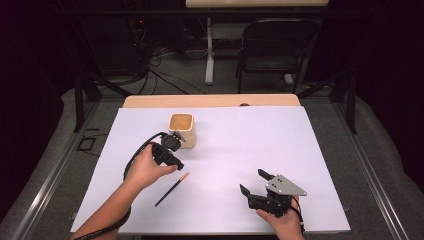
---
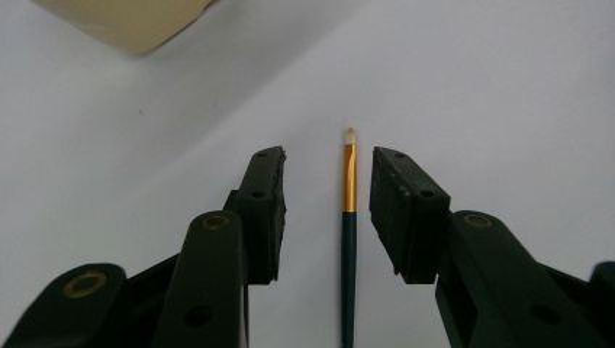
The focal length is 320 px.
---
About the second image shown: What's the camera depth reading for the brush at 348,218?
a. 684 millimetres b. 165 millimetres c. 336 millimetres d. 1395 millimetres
b

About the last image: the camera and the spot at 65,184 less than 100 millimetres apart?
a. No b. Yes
a

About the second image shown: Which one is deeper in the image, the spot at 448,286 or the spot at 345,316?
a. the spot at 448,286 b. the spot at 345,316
b

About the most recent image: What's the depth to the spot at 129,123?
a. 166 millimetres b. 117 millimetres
a

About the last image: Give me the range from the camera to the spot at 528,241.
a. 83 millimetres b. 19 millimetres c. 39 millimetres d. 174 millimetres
d

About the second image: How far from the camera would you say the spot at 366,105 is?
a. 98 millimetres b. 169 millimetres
b

